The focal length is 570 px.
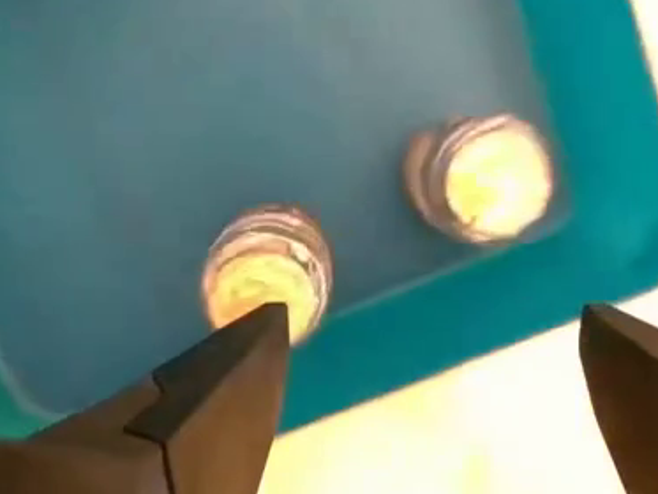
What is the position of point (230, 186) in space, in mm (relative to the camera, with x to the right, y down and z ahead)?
(-37, -24, 224)

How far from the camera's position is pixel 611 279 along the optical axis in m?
0.169

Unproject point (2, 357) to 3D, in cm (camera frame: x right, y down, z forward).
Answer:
(-12.6, 4.3, 23.6)

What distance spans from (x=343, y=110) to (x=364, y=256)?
58 millimetres

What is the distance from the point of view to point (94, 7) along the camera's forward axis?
0.211 m

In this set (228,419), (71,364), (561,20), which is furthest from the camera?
(71,364)

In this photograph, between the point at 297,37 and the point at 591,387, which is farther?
the point at 297,37

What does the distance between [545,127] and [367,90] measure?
72 millimetres

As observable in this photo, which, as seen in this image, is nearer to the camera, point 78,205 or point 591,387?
point 591,387

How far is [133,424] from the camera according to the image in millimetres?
64

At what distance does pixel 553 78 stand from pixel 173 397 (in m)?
0.194

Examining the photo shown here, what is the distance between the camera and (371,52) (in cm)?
21.4

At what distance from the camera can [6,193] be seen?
224 millimetres

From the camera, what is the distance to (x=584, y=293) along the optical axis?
0.554 feet

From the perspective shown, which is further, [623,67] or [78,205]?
[78,205]

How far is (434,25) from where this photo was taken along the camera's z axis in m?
0.212

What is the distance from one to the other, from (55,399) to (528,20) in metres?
0.238

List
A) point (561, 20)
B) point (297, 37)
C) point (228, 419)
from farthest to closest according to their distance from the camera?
point (297, 37), point (561, 20), point (228, 419)

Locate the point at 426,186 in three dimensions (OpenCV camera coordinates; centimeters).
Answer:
(3.2, -2.0, 18.7)

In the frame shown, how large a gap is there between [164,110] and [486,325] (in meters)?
0.140

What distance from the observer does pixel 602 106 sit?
0.615ft

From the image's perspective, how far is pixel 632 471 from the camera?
85 millimetres
